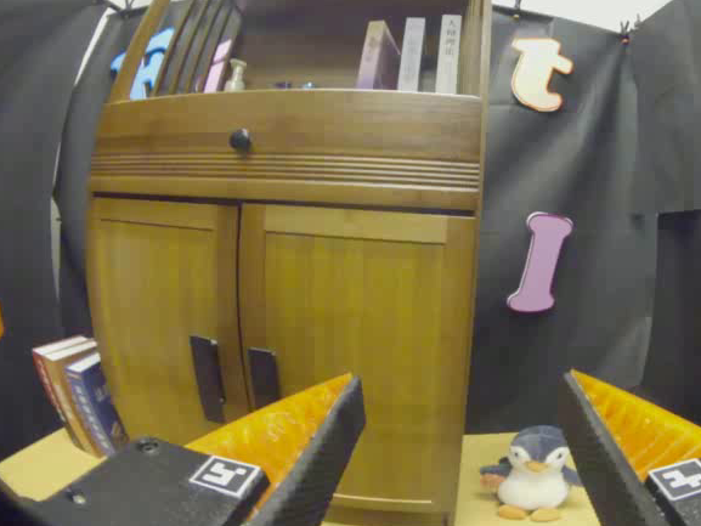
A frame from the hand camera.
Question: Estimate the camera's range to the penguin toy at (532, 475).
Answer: 495 mm

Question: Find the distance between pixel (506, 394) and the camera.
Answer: 973 mm

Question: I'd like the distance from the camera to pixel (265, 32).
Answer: 795 mm

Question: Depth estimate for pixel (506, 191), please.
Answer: 927 mm

